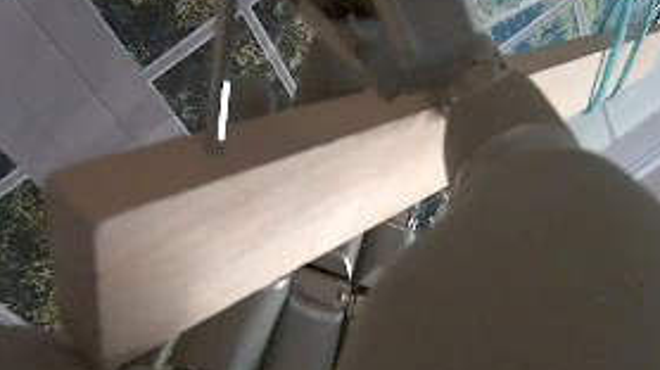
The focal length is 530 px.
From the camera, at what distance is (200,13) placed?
1.778ft

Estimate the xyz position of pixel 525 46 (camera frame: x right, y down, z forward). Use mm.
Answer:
(234, -147, 652)

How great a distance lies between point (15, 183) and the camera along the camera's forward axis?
1.813ft

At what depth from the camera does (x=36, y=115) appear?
538 millimetres

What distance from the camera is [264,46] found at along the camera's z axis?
22.39 inches

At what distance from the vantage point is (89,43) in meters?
0.53

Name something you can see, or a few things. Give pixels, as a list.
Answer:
- stick (269, 209)

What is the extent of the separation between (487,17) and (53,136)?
47.7cm

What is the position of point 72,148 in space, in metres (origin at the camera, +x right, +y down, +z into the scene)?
(-0.259, -0.030, 0.556)

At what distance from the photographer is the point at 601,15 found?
0.66 metres

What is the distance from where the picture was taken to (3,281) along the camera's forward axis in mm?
582

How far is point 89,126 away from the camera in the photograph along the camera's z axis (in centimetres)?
55.3

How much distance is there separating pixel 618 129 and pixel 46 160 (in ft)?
2.30
